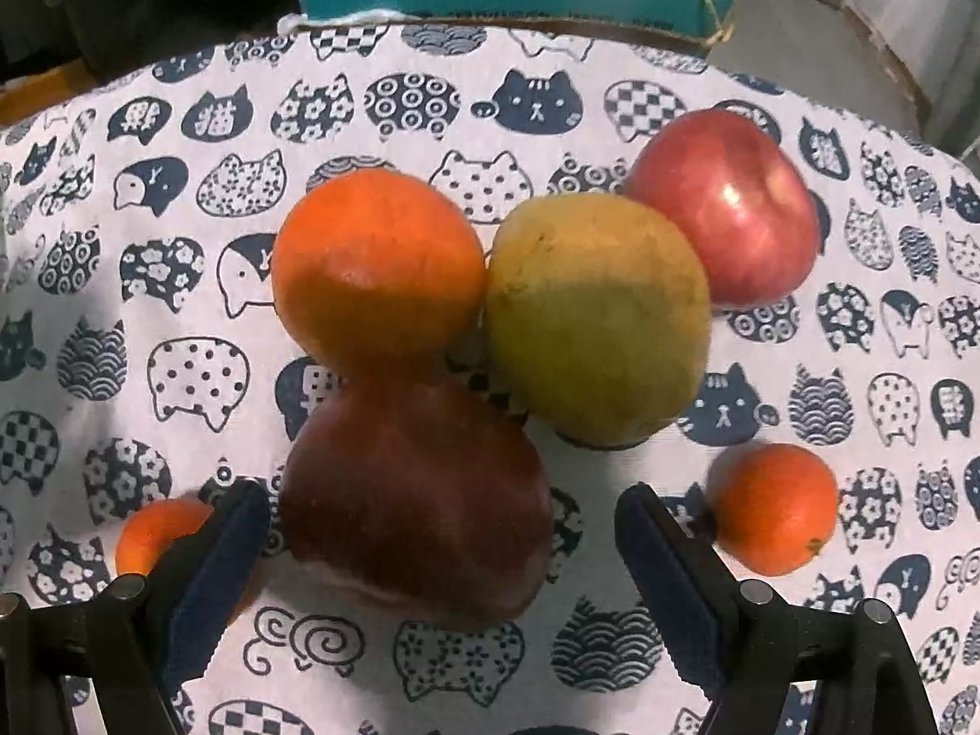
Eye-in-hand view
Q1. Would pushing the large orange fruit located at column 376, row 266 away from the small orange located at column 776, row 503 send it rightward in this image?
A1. No

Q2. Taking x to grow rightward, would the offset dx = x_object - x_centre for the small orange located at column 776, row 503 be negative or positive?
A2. Positive

